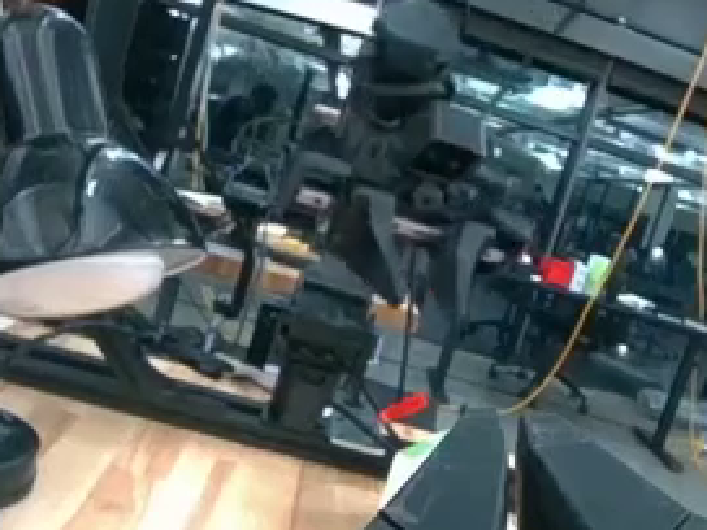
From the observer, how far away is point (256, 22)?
4402 millimetres

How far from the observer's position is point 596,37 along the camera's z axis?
180.49 inches

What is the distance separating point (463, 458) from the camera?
8.8cm

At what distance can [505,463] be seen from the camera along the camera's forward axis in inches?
3.41

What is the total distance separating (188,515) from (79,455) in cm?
10.6

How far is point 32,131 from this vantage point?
46.4cm

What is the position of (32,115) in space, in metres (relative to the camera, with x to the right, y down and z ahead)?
(-0.166, -0.077, 0.465)

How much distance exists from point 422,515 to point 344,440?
714 millimetres

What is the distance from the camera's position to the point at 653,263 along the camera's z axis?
4.73 m

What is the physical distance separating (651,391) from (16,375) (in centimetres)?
462.4

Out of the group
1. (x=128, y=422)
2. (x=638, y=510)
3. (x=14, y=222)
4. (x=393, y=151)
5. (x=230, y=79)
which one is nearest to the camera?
(x=638, y=510)

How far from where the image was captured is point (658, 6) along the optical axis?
14.974 ft

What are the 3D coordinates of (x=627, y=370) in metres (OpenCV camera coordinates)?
(1.615, 0.617, 4.809)

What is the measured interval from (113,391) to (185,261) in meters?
0.31

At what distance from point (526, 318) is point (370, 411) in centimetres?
409.0

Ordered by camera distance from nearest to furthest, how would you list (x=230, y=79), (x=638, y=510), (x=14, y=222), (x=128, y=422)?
(x=638, y=510), (x=14, y=222), (x=128, y=422), (x=230, y=79)

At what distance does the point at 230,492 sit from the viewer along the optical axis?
2.125 feet

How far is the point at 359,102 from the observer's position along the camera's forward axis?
611 millimetres

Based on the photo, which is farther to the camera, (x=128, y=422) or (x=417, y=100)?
(x=128, y=422)

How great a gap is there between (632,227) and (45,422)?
441.0cm

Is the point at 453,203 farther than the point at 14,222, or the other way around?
the point at 453,203

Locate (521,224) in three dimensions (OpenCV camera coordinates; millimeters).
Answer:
(124, -29, 616)

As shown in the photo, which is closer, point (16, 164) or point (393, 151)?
point (16, 164)
